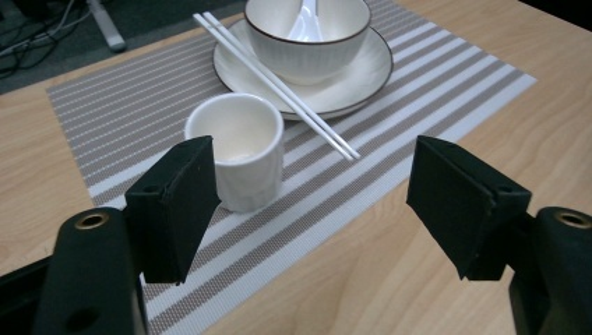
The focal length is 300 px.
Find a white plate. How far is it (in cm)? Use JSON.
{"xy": [363, 74], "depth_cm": 32.0}
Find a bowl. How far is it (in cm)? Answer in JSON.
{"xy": [307, 46], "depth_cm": 24.5}
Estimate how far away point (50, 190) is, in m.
0.245
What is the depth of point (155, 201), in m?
0.071
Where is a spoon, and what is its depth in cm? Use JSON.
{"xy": [307, 24], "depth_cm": 30.4}
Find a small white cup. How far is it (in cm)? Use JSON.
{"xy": [240, 147], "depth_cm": 24.7}
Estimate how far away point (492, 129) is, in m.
0.296
